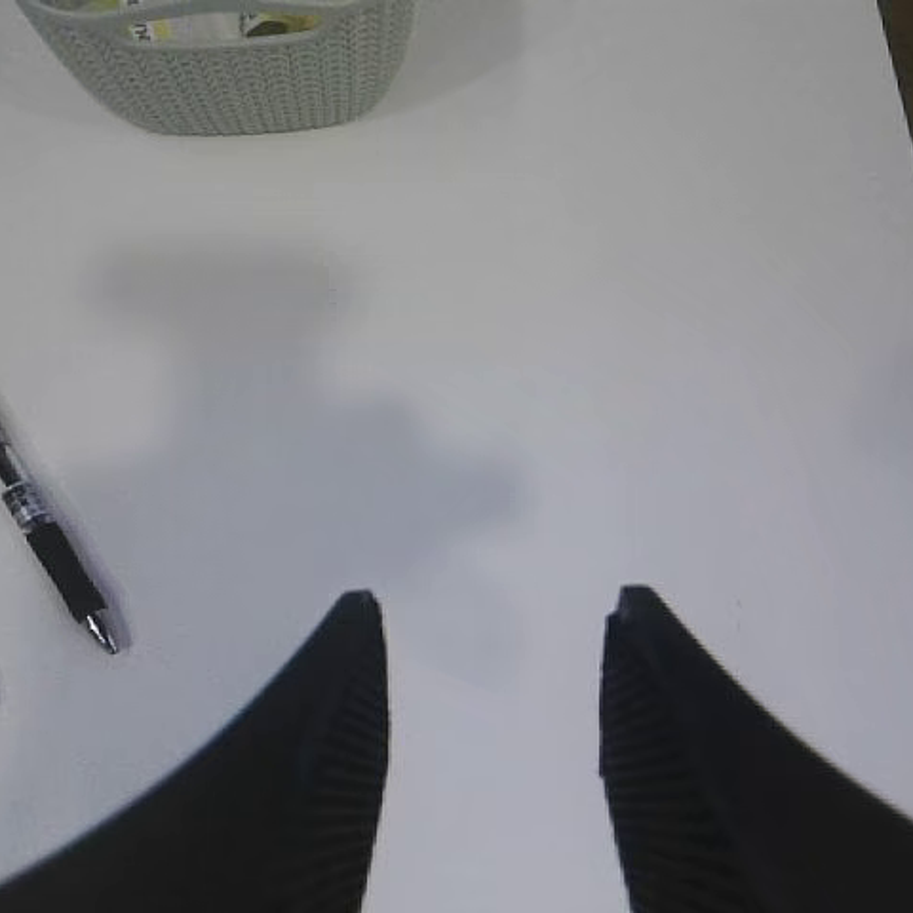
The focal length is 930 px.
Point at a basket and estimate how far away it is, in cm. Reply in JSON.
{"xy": [299, 80], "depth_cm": 36.4}
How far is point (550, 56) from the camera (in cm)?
43.4
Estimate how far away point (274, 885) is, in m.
0.061
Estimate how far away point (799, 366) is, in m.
0.400
